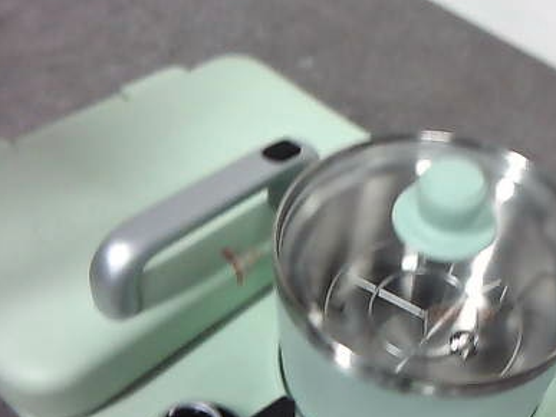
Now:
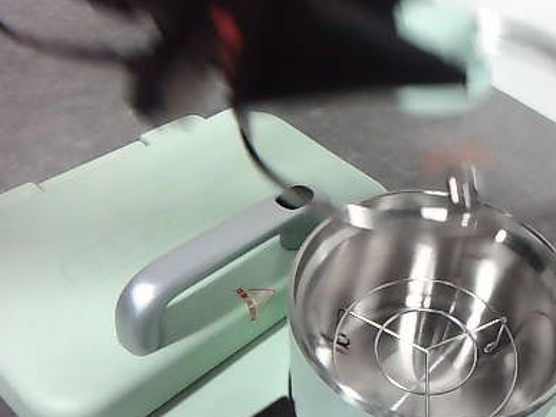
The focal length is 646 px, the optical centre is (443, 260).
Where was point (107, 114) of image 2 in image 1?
[88, 70]
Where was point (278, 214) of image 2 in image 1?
[264, 169]
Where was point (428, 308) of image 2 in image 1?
[425, 271]
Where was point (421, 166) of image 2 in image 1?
[420, 121]
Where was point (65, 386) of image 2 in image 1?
[37, 354]
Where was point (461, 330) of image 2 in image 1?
[461, 293]
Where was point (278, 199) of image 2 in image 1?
[264, 152]
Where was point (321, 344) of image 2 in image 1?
[312, 308]
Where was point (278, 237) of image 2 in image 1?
[264, 194]
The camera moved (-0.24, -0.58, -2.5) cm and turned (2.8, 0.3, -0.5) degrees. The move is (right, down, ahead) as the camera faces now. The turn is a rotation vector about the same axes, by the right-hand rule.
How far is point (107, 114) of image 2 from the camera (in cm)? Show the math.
Same point in image 1: (88, 70)
Lens distortion: small
Corrected for the turn = (88, 70) rotated by (-2.8, -0.3, 0.5) degrees = (90, 100)
Shift in x = 90 - 107 = -17 px
Pixels from centre = 90 - 443 = -353 px
Depth = (focal length × move right - pixels from centre × move ahead) / shift = (646 × (-0.24) - (-353) × (-2.5)) / (-17) = (-155.04 - 882.5) / (-17) = -1037.54 / (-17) = 61.0 cm
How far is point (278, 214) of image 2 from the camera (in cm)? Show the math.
Same point in image 1: (264, 169)
Lens distortion: small
Corrected for the turn = (264, 169) rotated by (-2.8, -0.3, 0.5) degrees = (262, 199)
Shift in x = 262 - 278 = -16 px
Pixels from centre = 262 - 443 = -181 px
Depth = (focal length × move right - pixels from centre × move ahead) / shift = (646 × (-0.24) - (-181) × (-2.5)) / (-16) = (-155.04 - 452.5) / (-16) = -607.54 / (-16) = 38.0 cm
